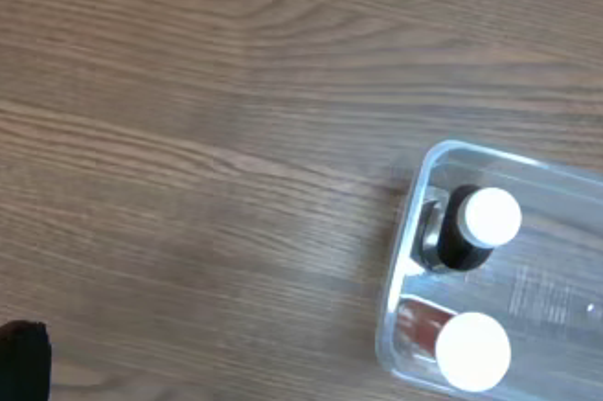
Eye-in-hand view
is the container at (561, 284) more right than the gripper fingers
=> Yep.
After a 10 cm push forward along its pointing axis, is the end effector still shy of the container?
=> Yep.
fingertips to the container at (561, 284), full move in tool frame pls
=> Right by 16.1 cm, down by 20.0 cm, forward by 26.2 cm.
